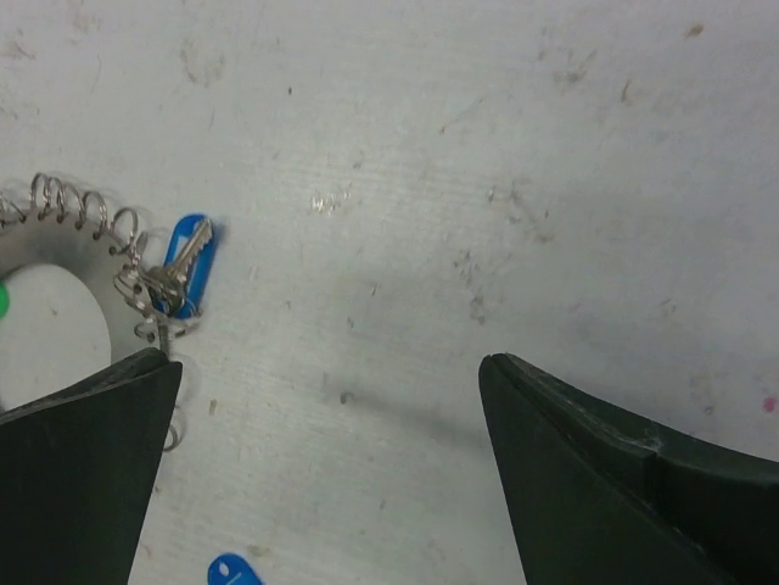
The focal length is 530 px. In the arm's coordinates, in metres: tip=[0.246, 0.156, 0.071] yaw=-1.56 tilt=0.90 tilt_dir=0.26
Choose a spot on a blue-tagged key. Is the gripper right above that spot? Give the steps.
Blue-tagged key: pixel (189, 274)
Going straight down, the gripper lands at: (378, 334)
Gap right in the picture ≈ -0.086 m
Gap up in the picture ≈ 0.024 m
Picture right, in the arm's axes = (cos(yaw), sin(yaw)) = (cos(-1.56), sin(-1.56)) = (0.011, -1.000)
Picture up, in the arm's axes = (-sin(yaw), cos(yaw)) = (1.000, 0.011)
Move = gap right × picture right + gap up × picture up = -0.086 × (0.011, -1.000) + 0.024 × (1.000, 0.011) = (0.023, 0.086) m
Target = tip + move = (0.246, 0.156) + (0.023, 0.086) = (0.269, 0.242) m
Length of the move = √(0.023² + 0.086²) = 0.089 m
Lined up (within 0.02 m)? 0.089 ≥ 0.02, so no
